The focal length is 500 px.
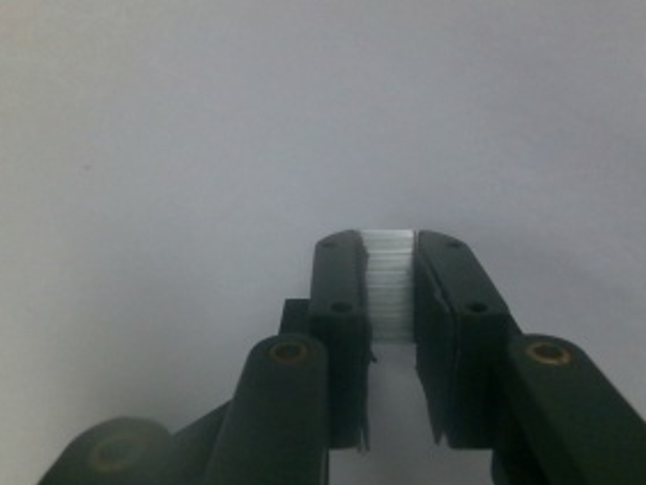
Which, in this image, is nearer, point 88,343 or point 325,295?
point 325,295

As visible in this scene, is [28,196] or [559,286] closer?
[559,286]

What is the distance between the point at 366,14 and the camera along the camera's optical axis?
139 mm

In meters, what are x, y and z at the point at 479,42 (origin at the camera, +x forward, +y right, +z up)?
(0.132, 0.042, 0.054)

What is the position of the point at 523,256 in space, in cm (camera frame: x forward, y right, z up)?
(12.0, 4.9, -0.3)

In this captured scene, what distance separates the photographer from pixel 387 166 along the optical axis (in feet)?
0.43

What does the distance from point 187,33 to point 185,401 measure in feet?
0.34

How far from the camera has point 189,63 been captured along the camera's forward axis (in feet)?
0.48

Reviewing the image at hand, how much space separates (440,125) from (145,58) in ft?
0.29

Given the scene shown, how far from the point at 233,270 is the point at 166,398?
37mm

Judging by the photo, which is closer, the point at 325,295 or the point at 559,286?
the point at 325,295

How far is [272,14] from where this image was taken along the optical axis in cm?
14.4

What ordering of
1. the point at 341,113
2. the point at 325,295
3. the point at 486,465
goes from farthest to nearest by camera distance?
the point at 341,113 > the point at 486,465 > the point at 325,295

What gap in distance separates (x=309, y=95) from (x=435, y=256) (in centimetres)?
6.8

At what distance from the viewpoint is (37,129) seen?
0.491ft

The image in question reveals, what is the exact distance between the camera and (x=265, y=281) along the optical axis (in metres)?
0.13

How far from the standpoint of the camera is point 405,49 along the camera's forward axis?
135 millimetres

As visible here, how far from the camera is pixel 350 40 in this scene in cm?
13.8

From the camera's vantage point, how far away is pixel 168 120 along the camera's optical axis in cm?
14.3

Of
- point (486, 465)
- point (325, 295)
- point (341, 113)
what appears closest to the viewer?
point (325, 295)

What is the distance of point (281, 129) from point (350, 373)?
82mm

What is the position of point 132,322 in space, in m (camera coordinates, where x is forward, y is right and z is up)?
(0.135, -0.051, -0.021)

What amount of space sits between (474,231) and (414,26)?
0.06 m
